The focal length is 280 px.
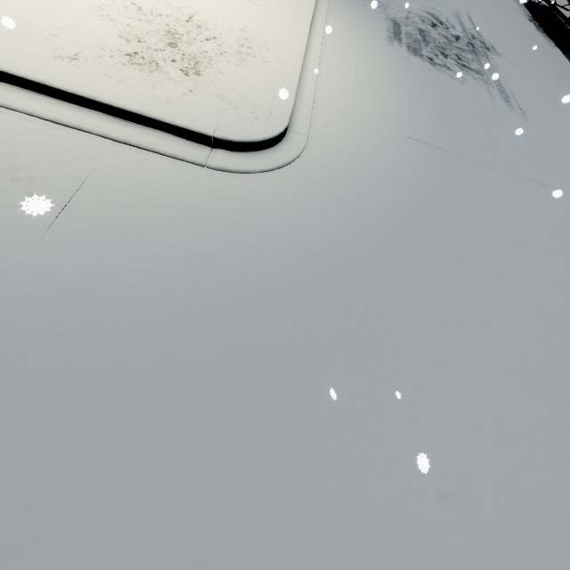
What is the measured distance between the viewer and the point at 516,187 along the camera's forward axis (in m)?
6.32

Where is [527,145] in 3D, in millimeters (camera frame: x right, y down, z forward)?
(6443, -3700, 7566)

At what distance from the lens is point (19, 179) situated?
3377mm

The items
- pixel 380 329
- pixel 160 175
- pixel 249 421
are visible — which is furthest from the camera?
pixel 160 175

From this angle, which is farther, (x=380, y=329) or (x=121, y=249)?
(x=380, y=329)

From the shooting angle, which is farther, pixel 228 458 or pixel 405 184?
pixel 405 184

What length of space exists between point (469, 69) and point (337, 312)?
35.5 ft

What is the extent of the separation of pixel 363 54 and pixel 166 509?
33.4 ft

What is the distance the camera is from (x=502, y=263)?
193 inches

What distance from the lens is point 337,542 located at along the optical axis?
8.17 ft

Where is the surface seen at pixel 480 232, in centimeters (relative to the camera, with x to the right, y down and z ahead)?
(356, -97, 519)

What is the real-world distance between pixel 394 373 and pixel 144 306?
293 centimetres

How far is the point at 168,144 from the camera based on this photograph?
416cm

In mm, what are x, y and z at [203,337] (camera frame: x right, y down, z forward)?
(-867, 554, 3031)

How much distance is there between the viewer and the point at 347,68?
709cm

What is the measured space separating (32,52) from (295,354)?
5650 mm

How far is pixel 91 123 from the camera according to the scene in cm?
398

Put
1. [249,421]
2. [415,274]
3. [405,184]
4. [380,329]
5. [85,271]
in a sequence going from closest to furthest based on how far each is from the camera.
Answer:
[249,421] → [85,271] → [380,329] → [415,274] → [405,184]

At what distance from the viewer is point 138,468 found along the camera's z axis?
2.38 meters

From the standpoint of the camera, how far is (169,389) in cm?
272

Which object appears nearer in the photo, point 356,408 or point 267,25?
point 356,408

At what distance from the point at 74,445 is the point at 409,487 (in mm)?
3093

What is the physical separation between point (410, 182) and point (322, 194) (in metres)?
1.98
